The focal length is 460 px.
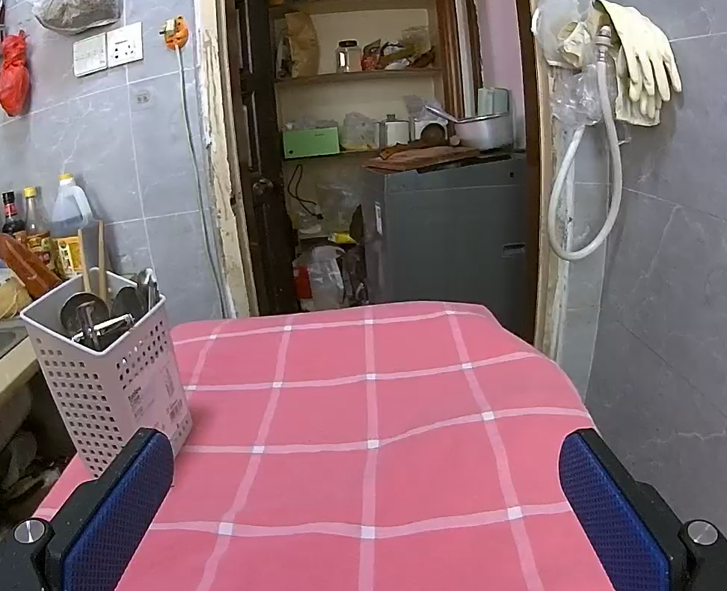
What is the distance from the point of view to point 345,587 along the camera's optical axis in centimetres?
24.1

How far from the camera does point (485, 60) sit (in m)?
1.687

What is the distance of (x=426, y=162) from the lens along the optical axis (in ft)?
4.150

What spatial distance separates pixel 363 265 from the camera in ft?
6.434

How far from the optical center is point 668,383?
2.381 feet

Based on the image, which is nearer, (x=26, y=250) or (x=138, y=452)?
(x=138, y=452)

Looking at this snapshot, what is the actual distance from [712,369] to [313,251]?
5.280ft

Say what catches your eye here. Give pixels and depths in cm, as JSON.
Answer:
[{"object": "bare cloth", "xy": [374, 509], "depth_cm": 30.5}]

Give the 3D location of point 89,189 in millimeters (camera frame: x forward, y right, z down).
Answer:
(866, -601, -235)

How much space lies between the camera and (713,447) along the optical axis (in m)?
0.573

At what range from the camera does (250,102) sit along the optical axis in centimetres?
157.1

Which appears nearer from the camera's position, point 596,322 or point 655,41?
point 655,41

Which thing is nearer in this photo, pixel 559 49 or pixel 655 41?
pixel 655 41

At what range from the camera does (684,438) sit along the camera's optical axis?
662 millimetres

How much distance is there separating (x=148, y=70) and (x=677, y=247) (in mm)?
1071

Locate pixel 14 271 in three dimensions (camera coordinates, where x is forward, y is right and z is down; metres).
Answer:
(0.719, -0.688, -0.051)

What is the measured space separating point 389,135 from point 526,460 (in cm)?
189.5

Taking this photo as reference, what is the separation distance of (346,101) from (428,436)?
2.038 m
